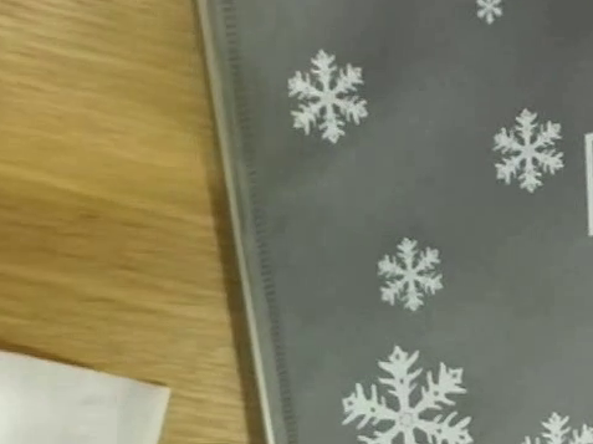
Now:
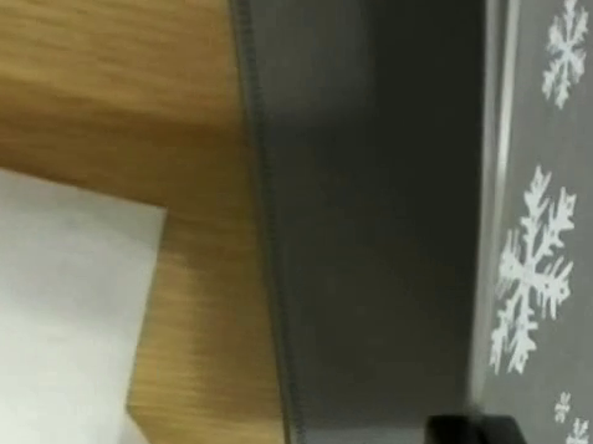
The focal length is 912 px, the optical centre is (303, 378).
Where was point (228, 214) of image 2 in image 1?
[223, 392]
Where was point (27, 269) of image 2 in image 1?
[49, 439]
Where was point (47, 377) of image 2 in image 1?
out of view
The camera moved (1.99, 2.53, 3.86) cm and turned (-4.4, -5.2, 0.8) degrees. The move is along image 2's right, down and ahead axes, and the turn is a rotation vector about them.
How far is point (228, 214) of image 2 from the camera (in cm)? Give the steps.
Same point in image 1: (223, 392)
Lens distortion: small
With the camera's turn undone = (223, 392) rotated by (4.4, 5.2, -0.8) degrees = (306, 322)
Disparity in y = 322 - 214 = 108 px
Pixels from centre = 322 - 378 = -56 px
Depth = (focal length * move down - pixels from centre * move ahead) / disparity = (912 * 2.53 - (-56) * 3.86) / 108 = (2307.36 - (-216.16)) / 108 = 2523.52 / 108 = 23.4 cm
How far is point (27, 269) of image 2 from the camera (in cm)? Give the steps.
Same point in image 1: (49, 439)
Lens distortion: small
With the camera's turn undone = (49, 439) rotated by (4.4, 5.2, -0.8) degrees = (137, 371)
Disparity in x = 137 - 27 = 110 px
Pixels from centre = 137 - 303 = -166 px
Depth = (focal length * move right - pixels from centre * move ahead) / disparity = (912 * 1.99 - (-166) * 3.86) / 110 = (1814.88 - (-640.76)) / 110 = 2455.64 / 110 = 22.3 cm
